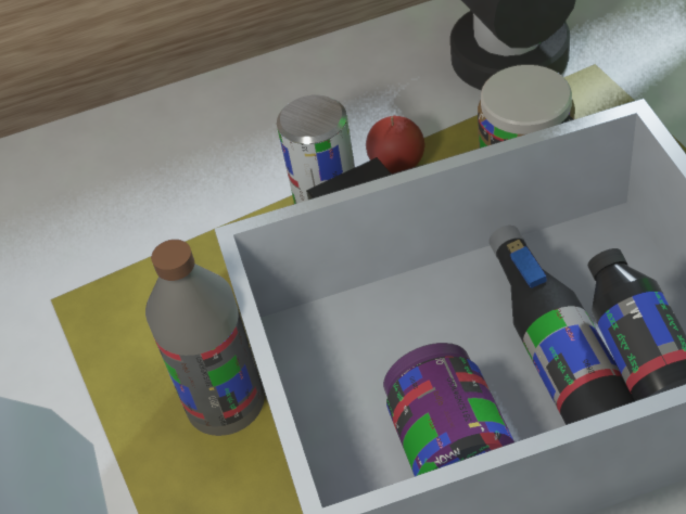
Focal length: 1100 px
the jar @ (x=442, y=408) camera depth (cm): 83.7
d(the plug @ (x=526, y=264), the jar @ (x=442, y=408)) (cm): 17.4
depth of the bottle @ (x=640, y=329) (cm): 83.7
farthest of pixel (x=575, y=492) and pixel (x=418, y=206): pixel (x=418, y=206)
the plug @ (x=526, y=264) camera depth (cm): 94.3
pixel (x=330, y=306) depth (cm): 102.0
depth to pixel (x=253, y=270) (cm): 97.2
